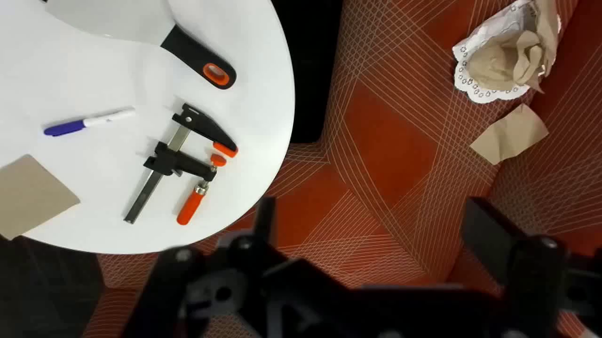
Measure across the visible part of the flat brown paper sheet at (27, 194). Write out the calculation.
Actual span ≈ 11.9 cm
Edge pixels: (10, 162), (42, 222)
Span in pixels = √((42 - 10)² + (222 - 162)²) = 68 px
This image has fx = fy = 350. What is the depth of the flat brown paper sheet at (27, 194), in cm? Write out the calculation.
Depth = focal length × actual span / span in pixels = 350 × 11.9 / 68 = 61.2 cm
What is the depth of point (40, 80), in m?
0.477
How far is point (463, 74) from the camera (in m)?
0.846
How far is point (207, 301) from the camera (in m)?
0.112
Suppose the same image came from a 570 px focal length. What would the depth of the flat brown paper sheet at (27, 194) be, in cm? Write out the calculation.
Depth = focal length × actual span / span in pixels = 570 × 11.9 / 68 = 99.8 cm
